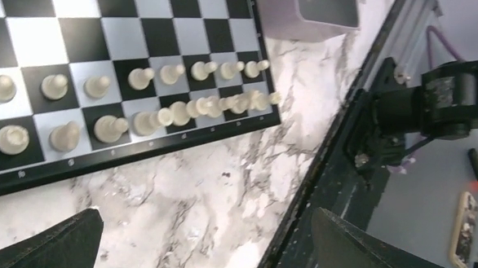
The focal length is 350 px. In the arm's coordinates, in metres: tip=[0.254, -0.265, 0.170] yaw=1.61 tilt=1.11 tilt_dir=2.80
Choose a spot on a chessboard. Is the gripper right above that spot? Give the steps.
Chessboard: pixel (100, 69)
Where the gripper would land: (92, 213)
Error right in the picture ~ -0.006 m, ignoring height (the point only appears right of the landing spot because of the viewpoint)
Error up in the picture ~ 0.106 m
Picture right, in the arm's axes = (cos(yaw), sin(yaw)) = (cos(1.61), sin(1.61)) = (-0.039, 0.999)
Picture up, in the arm's axes = (-sin(yaw), cos(yaw)) = (-0.999, -0.039)
Move = error right * picture right + error up * picture up = -0.006 * (-0.039, 0.999) + 0.106 * (-0.999, -0.039) = (-0.106, -0.010) m
Target = tip + move = (0.254, -0.265) + (-0.106, -0.010) = (0.148, -0.275) m
Length of the move = sqrt((-0.106)**2 + (-0.010)**2) = 0.106 m
Lined up (within 0.02 m)? 0.106 >= 0.02, so no
